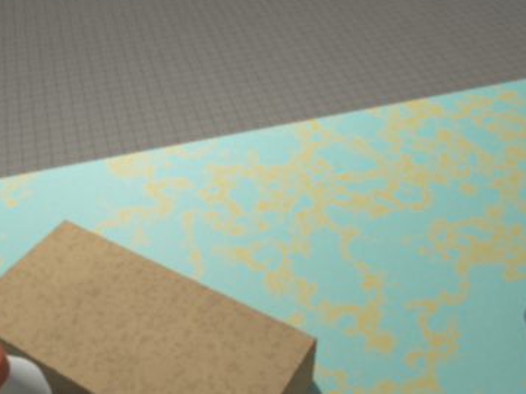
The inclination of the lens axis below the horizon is 43°.
